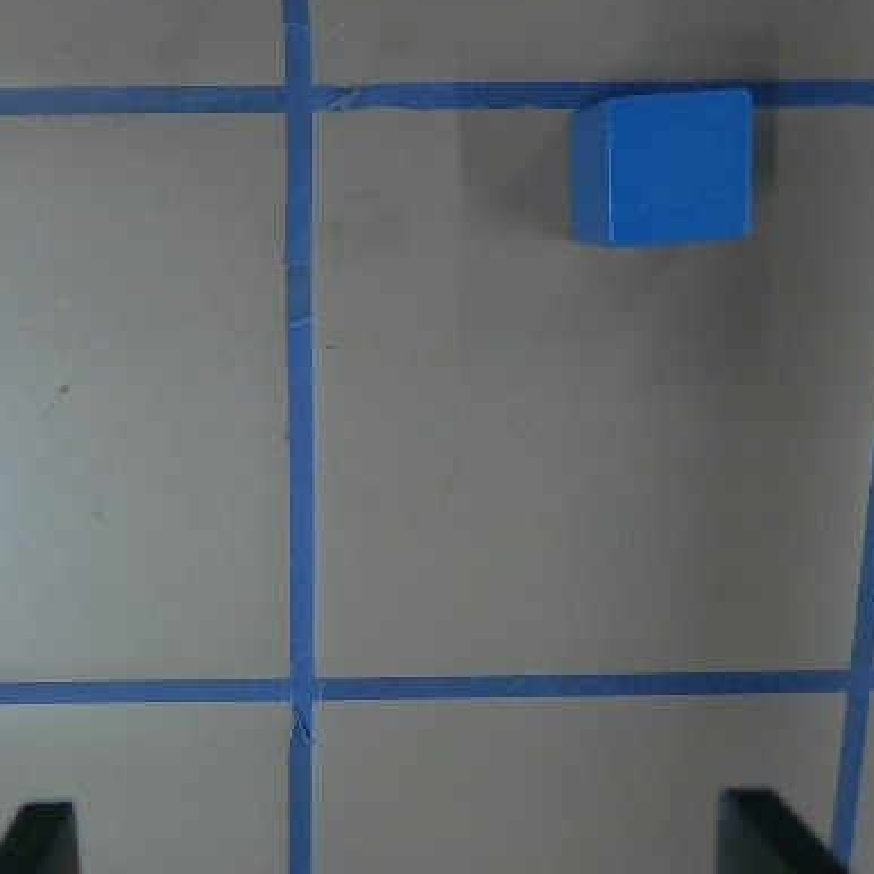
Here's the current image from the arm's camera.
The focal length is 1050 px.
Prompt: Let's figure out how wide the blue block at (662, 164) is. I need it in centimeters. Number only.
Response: 6.6

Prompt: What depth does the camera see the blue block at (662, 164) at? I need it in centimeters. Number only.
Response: 35.4

